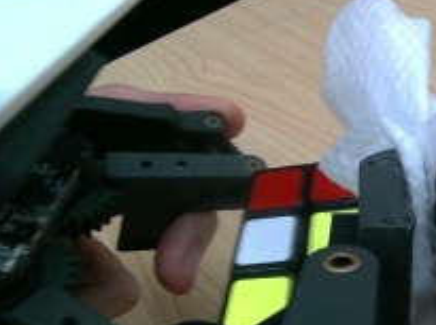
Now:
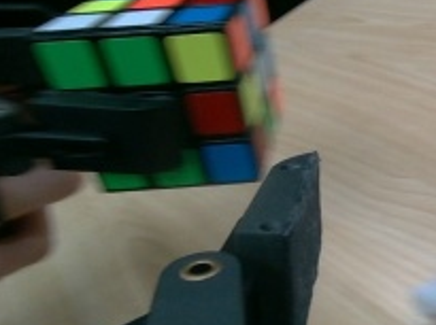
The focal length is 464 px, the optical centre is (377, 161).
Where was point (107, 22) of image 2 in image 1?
moved
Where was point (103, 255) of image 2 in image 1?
hidden
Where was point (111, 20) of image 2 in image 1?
moved
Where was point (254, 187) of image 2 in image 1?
hidden
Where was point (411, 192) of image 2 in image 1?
hidden
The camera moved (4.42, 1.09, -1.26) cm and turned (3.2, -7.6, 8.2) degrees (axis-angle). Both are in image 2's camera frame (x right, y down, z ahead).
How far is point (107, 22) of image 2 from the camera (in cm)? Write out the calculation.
Same point in image 1: it moved, so can't triangulate
Estimated depth ≈ 13.3 cm
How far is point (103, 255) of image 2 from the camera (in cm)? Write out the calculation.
Same point in image 1: hidden, so can't triangulate
Estimated depth ≈ 30.0 cm
